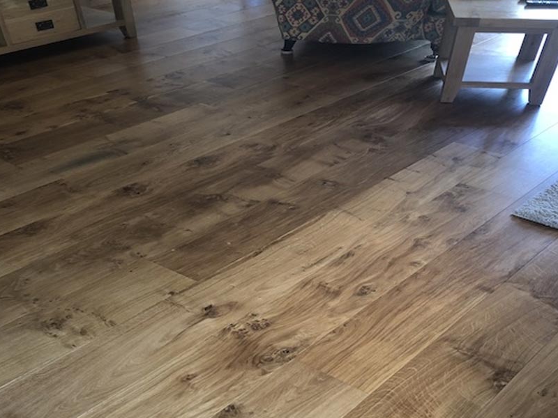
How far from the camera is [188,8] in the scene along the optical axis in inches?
153

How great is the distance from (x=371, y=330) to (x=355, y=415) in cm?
25

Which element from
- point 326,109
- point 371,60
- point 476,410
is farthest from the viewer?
point 371,60

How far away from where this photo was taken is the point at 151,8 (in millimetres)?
3920

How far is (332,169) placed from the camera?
6.54 feet

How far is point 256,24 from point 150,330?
266 centimetres

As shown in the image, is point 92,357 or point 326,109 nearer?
point 92,357

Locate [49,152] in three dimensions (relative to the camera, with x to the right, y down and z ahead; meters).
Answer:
(-0.88, -0.22, 2.13)

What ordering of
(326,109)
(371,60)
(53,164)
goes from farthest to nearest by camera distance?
1. (371,60)
2. (326,109)
3. (53,164)

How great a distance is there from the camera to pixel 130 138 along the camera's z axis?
7.32 feet

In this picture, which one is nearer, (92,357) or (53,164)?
(92,357)

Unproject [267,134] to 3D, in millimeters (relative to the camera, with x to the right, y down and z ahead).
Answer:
(-47, -305, 2247)

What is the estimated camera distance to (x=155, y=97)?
259 centimetres

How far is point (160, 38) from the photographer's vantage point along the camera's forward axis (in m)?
3.33

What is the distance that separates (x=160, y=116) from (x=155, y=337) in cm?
131

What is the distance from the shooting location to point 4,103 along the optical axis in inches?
99.6

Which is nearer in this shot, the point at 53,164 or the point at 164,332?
the point at 164,332

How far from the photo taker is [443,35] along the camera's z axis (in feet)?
9.06

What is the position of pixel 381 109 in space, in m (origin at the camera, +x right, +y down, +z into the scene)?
(0.46, -0.44, 2.45)

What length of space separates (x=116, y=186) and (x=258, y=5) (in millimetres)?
2465

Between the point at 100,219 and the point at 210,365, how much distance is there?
28.3 inches

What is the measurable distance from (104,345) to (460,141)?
1.54 m

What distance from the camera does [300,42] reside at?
10.7 ft
